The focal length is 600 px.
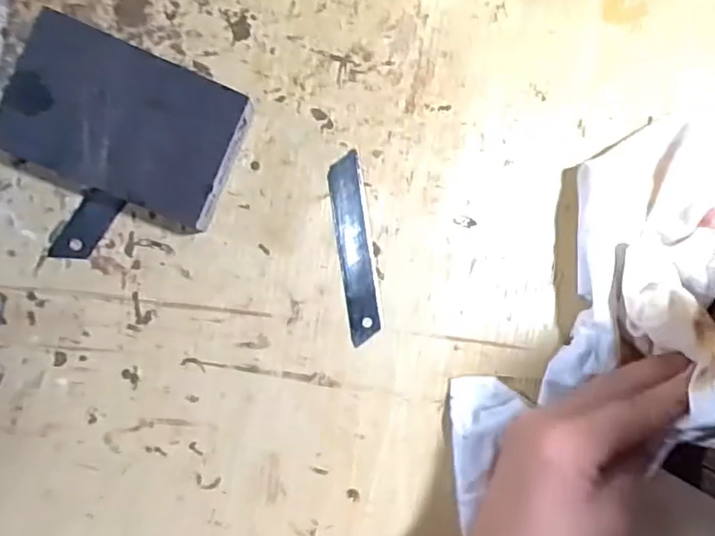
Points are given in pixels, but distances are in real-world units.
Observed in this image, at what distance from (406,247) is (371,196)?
0.109 feet

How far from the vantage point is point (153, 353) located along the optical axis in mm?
320

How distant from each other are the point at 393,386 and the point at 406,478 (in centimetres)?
5.0

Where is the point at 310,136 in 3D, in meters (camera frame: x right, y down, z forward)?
(-0.024, -0.070, 0.328)

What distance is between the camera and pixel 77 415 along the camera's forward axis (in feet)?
1.046

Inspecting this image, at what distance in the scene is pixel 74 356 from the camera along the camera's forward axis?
0.320 metres

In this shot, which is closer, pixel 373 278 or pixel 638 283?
pixel 638 283

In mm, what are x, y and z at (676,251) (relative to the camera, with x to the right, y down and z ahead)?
(163, -8, 294)

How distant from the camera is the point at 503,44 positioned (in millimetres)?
332

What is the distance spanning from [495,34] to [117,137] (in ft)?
0.668

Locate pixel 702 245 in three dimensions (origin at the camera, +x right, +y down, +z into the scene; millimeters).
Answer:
(175, -11, 292)

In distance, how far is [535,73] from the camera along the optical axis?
333 millimetres

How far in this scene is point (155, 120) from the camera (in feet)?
0.995

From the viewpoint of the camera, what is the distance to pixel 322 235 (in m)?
0.328

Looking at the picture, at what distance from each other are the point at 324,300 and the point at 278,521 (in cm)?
11.9

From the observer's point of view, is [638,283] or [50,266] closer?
[638,283]

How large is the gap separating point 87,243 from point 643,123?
1.017ft

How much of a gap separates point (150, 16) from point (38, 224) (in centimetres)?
12.1

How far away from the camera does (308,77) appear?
330 millimetres

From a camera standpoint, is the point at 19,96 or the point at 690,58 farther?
the point at 690,58

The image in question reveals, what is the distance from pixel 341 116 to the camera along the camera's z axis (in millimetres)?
329
